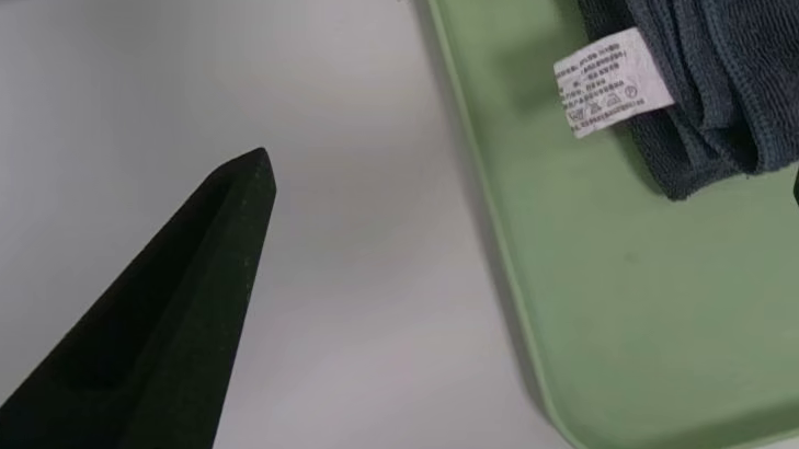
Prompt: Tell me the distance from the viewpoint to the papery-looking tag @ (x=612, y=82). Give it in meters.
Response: It's 0.213 meters away.

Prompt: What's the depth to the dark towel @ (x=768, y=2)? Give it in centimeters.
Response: The camera is 20.4 centimeters from the dark towel @ (x=768, y=2).

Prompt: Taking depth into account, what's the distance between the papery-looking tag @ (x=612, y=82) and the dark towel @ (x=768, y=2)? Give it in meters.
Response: Around 0.050 meters, point to point.

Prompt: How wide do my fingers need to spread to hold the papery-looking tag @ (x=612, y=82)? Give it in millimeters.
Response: It measures about 30 millimeters.

